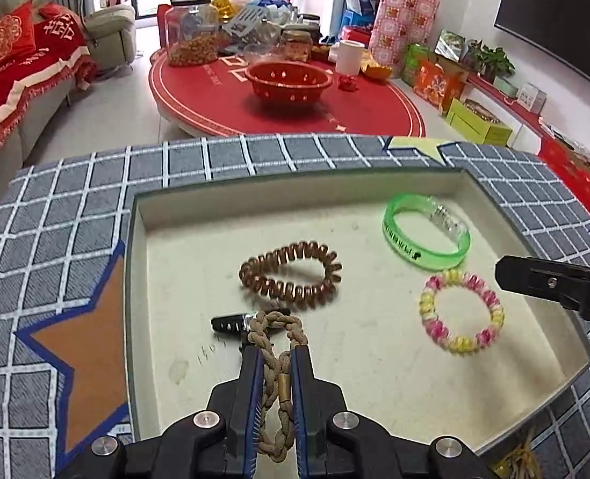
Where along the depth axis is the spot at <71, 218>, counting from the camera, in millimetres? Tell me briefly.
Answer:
Roughly 234 mm from the viewpoint.
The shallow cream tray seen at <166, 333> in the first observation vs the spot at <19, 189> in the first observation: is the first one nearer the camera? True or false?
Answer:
true
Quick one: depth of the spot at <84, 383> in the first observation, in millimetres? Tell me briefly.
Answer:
Maybe 147 mm.
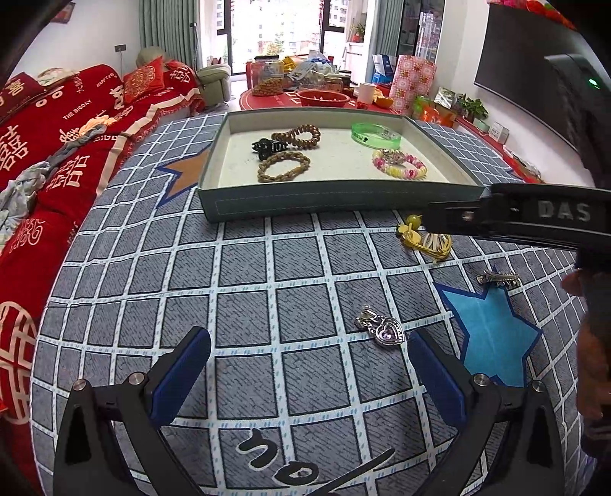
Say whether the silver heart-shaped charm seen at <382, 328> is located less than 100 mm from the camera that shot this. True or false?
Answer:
false
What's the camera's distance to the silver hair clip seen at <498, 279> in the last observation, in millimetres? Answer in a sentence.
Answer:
It's roughly 159 mm from the lens.
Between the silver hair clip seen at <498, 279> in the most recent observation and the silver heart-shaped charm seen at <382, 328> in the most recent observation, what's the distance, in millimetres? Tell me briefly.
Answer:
Looks like 130 mm.
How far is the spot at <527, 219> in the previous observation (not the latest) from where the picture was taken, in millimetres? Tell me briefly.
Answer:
Close to 309 mm.
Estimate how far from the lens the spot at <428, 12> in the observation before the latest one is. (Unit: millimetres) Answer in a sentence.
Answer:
It's roughly 1853 mm from the lens.
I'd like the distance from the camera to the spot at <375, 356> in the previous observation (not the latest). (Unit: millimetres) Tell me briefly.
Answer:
Estimated at 179 mm.
